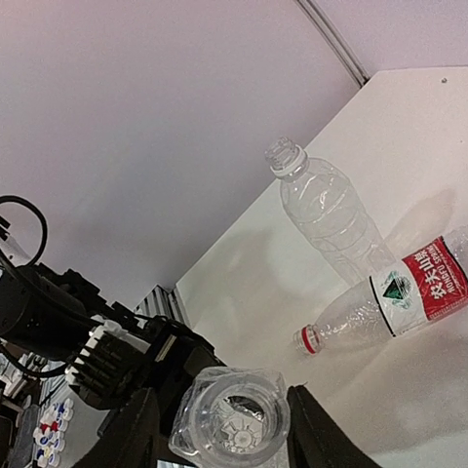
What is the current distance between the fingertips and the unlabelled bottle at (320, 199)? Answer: Close to 0.210 m.
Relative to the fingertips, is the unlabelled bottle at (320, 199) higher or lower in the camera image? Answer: The unlabelled bottle at (320, 199) is higher in the camera image.
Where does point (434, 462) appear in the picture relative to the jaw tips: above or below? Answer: In the picture, point (434, 462) is below the jaw tips.
